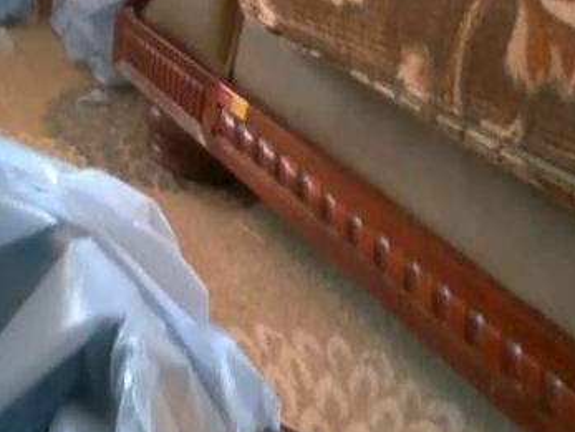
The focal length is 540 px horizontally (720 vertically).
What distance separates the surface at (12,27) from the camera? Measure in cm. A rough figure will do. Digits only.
115
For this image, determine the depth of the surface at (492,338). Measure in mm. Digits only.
541
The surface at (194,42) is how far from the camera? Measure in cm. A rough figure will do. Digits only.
78
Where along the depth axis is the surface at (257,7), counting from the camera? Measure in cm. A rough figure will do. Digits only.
61
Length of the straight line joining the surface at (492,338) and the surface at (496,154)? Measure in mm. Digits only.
152
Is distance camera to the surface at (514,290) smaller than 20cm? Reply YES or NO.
NO
